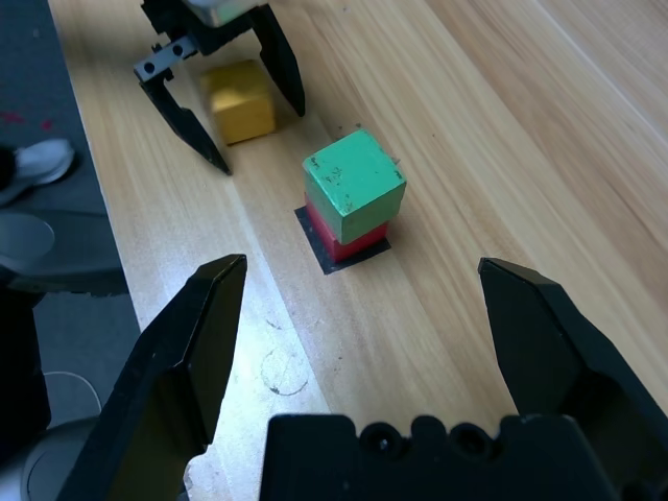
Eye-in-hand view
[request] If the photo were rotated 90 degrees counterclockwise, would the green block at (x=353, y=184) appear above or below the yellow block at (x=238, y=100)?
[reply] above
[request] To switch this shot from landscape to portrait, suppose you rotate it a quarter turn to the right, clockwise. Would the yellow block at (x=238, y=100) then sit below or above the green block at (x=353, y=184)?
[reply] above
